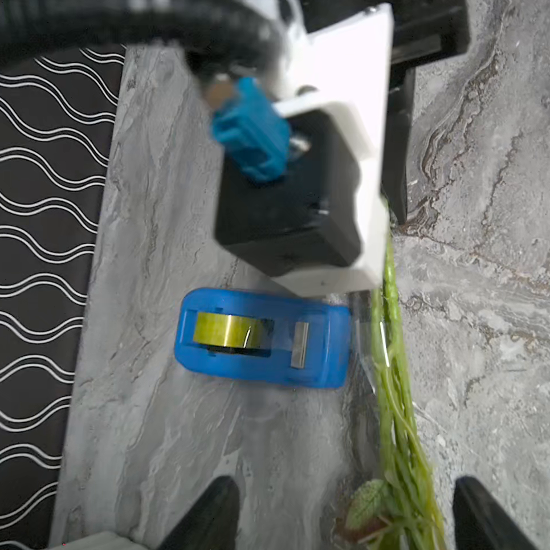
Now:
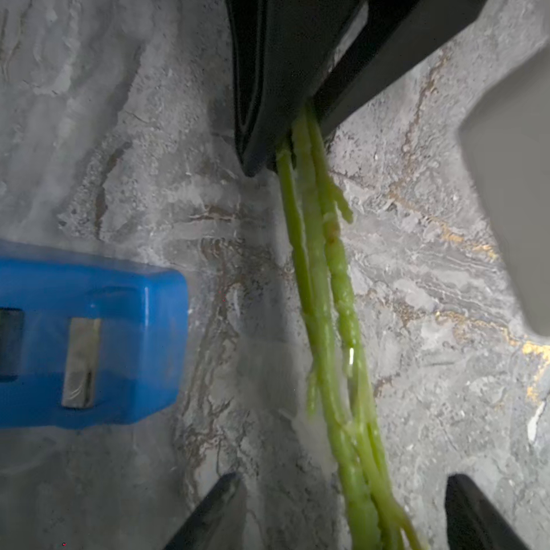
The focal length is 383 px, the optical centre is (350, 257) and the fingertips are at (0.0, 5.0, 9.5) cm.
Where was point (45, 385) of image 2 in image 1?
[283, 358]
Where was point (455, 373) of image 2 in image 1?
[527, 378]
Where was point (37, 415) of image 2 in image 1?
[279, 373]
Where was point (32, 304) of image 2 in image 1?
[277, 317]
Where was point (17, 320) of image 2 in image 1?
[271, 325]
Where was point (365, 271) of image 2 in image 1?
[458, 304]
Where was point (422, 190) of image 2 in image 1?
[496, 248]
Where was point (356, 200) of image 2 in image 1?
[452, 258]
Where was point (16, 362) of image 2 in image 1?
[272, 345]
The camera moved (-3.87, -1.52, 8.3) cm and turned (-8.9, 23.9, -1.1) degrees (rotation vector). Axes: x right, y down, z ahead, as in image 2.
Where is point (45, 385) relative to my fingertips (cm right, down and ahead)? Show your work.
Same point in image 1: (283, 358)
Lens distortion: small
Without the rotation = (283, 358) rotated by (8.9, -23.9, 1.1) degrees = (97, 305)
Shift in y = 305 - 385 = -80 px
Pixels from centre = 305 - 257 = 48 px
Depth = (focal length × move down - pixels from centre × move ahead) / shift = (383 × (-1.52) - 48 × 8.3) / (-80) = (-582.16 - 398.4) / (-80) = -980.56 / (-80) = 12.3 cm
Right of the camera ≈ -9.8 cm
Down from the camera ≈ 3.8 cm
From the fingertips = (right, down, depth) - fingertips = (-9.8, 3.8, 12.3) - (0.0, 5.0, 9.5) = (-9.8, -1.2, 2.8) cm
Between the fingers? no
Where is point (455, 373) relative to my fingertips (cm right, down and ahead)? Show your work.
Same point in image 1: (527, 378)
Lens distortion: small
Without the rotation = (527, 378) rotated by (8.9, -23.9, 1.1) degrees = (352, 308)
Shift in x = 352 - 455 = -103 px
Pixels from centre = 352 - 350 = 2 px
Depth = (focal length × move right - pixels from centre × move ahead) / shift = (383 × (-3.87) - 2 × 8.3) / (-103) = (-1482.21 - 16.6) / (-103) = -1498.81 / (-103) = 14.6 cm
Right of the camera ≈ 4.0 cm
Down from the camera ≈ 4.1 cm
From the fingertips = (right, down, depth) - fingertips = (4.0, 4.1, 14.6) - (0.0, 5.0, 9.5) = (4.0, -0.9, 5.1) cm
Between the fingers? no
